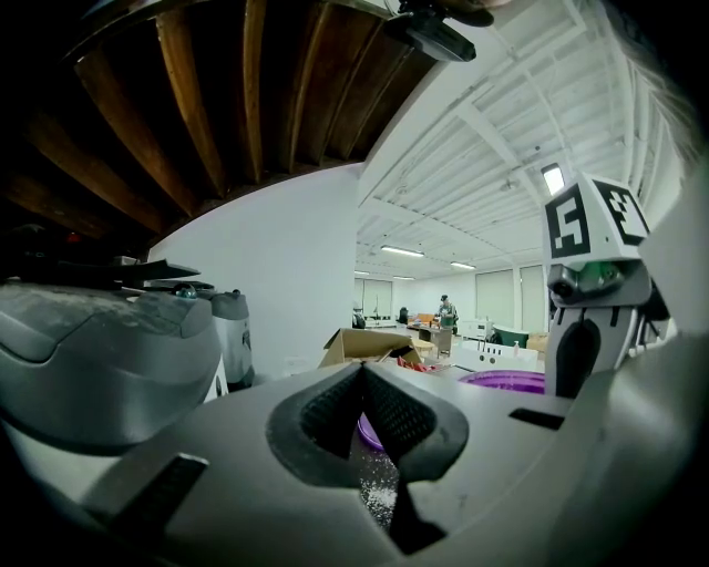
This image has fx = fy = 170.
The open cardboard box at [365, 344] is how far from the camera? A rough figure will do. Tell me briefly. 1.0 m from the camera.
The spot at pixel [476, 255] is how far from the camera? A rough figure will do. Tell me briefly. 4.1 m from the camera.
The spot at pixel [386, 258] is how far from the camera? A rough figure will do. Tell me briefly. 4.5 m from the camera.
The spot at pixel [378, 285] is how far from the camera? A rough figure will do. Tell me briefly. 5.3 m from the camera.
